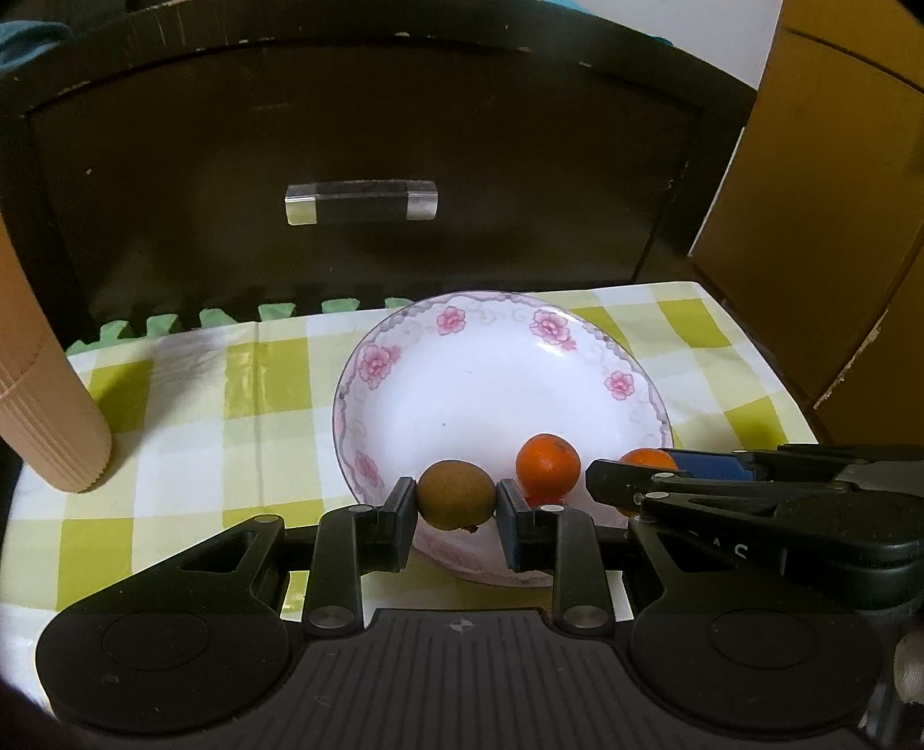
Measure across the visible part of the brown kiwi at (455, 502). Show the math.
Real size ≈ 2.4 cm
Edges: (454, 529), (458, 460)
Size in pixels = √((458 - 454)² + (529 - 460)²) = 69 px
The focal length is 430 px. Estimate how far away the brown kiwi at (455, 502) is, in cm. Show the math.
Depth = focal length × real size / size in pixels = 430 × 2.4 / 69 = 15.0 cm
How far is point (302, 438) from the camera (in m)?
0.226
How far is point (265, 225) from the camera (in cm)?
23.8
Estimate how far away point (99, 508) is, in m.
0.171
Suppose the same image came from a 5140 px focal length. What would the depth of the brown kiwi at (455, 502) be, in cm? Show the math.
Depth = focal length × real size / size in pixels = 5140 × 2.4 / 69 = 178.8 cm
